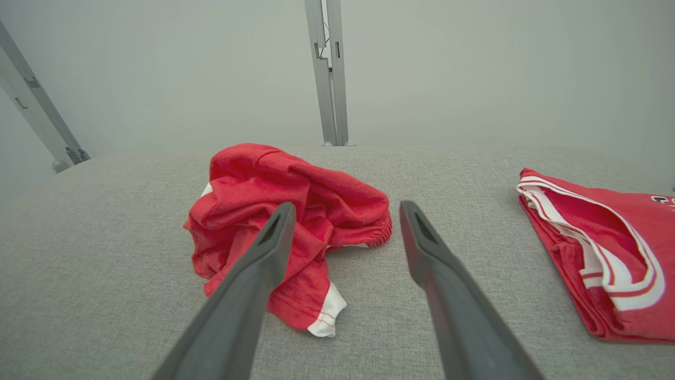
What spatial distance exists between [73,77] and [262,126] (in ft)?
2.169

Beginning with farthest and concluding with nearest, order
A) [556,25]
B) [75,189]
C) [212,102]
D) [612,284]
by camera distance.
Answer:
[212,102] > [556,25] > [75,189] > [612,284]

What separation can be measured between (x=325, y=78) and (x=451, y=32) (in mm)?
309

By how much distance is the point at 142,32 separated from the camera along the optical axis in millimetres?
685

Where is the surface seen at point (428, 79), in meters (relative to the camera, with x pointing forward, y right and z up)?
(0.633, 0.227, 0.271)

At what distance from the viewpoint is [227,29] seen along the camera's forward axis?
25.42 inches

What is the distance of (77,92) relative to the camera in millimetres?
832

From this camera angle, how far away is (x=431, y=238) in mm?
88

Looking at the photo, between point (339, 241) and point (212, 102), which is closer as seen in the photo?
point (339, 241)

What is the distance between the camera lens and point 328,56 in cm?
64.5

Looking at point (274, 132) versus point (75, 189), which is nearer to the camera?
point (75, 189)

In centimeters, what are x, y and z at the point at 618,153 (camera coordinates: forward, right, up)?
(64.5, 74.4, 9.8)

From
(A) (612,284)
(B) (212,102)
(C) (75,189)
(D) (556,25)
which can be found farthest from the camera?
(B) (212,102)

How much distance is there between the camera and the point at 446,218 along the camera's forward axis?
11.07 inches

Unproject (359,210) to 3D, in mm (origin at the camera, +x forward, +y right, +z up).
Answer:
(233, 21, -18)

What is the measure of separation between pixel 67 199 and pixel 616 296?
65.5 centimetres

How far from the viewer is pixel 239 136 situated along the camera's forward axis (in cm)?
82.3

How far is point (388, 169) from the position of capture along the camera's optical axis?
0.374m

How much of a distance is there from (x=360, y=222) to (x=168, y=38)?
790 mm

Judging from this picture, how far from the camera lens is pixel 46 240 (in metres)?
0.313

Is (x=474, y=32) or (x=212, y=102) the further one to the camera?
(x=212, y=102)

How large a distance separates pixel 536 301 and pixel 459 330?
0.200 metres

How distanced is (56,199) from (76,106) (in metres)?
0.722
